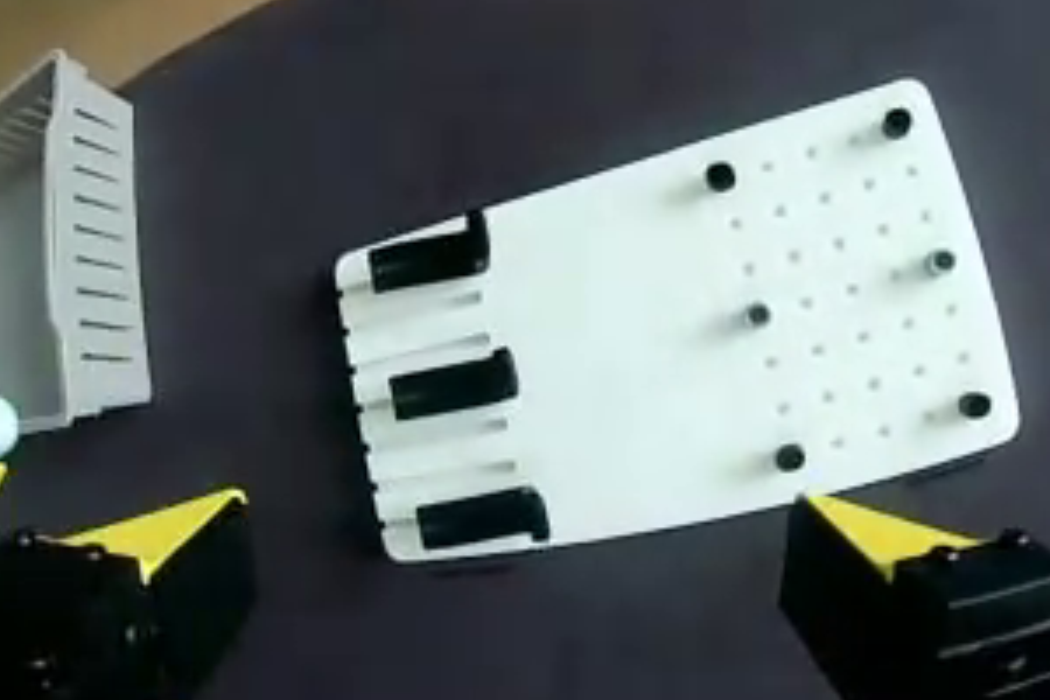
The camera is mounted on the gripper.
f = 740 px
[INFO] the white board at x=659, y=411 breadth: 156 millimeters.
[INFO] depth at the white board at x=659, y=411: 309 millimeters.
